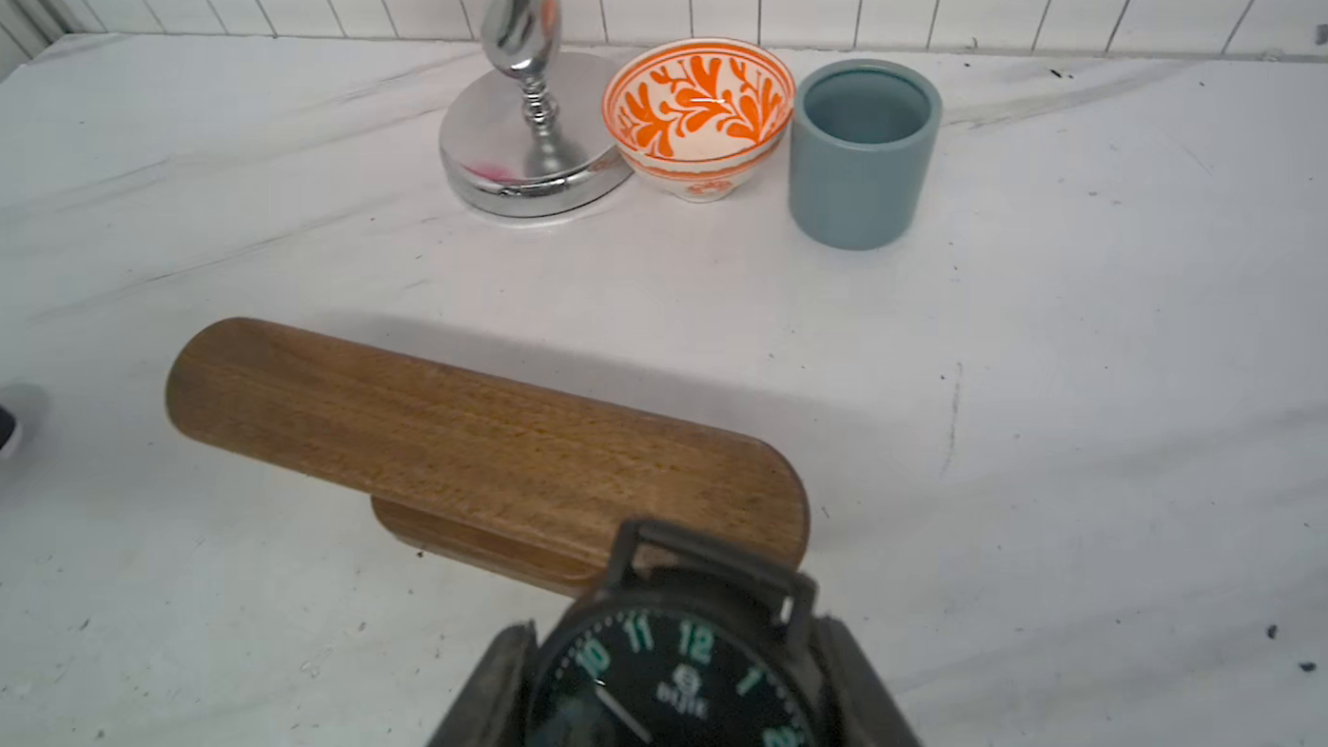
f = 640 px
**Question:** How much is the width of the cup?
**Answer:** Around 7.2 centimeters across.

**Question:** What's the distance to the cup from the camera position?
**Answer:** Depth: 36.5 centimeters.

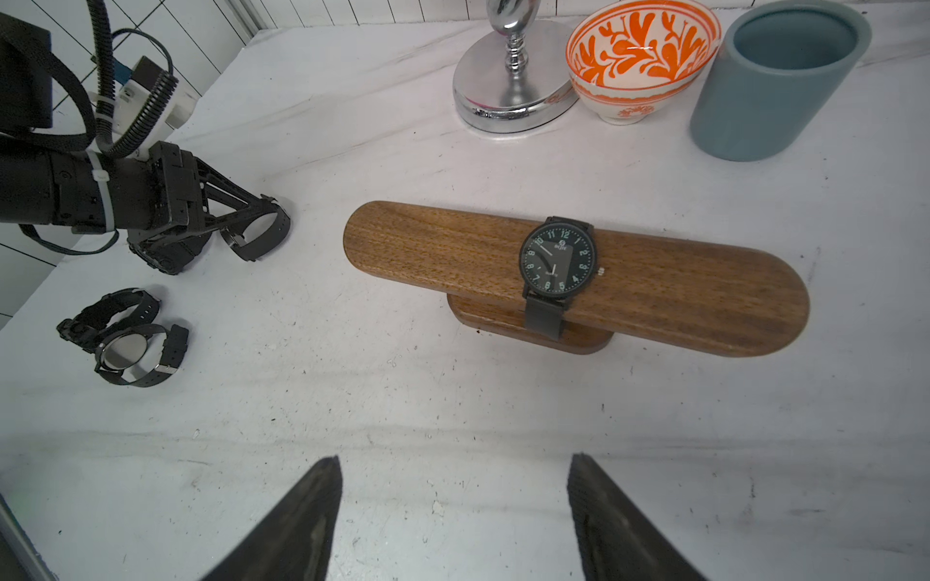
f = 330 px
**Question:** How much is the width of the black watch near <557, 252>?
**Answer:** Around 4.0 centimeters across.

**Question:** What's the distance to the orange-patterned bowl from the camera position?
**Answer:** Depth: 32.9 centimeters.

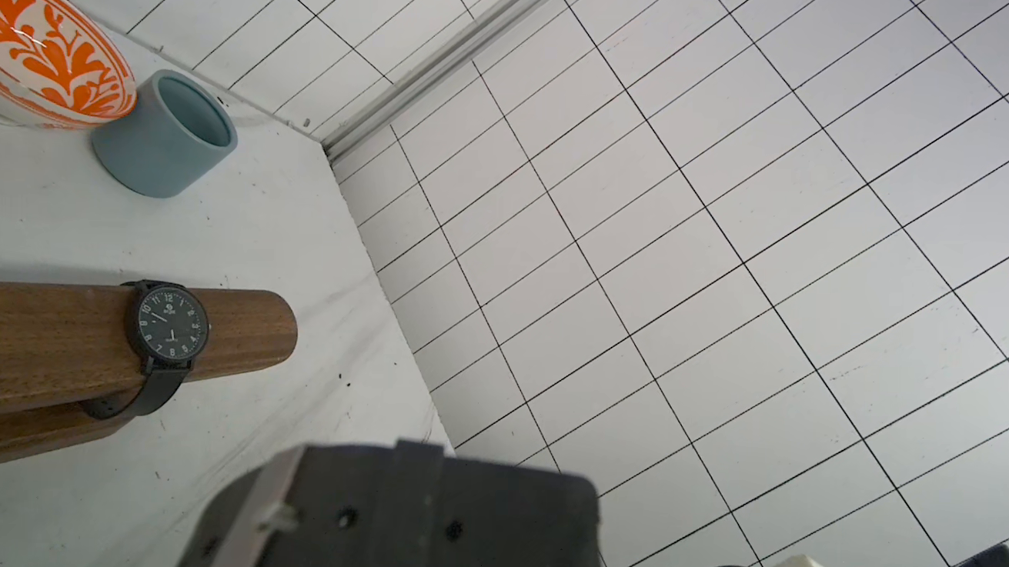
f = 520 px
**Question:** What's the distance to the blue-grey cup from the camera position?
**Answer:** Depth: 40.0 centimeters.

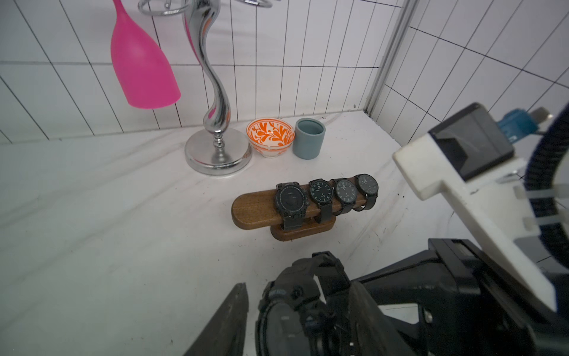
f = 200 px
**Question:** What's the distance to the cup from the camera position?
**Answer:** Depth: 48.0 centimeters.

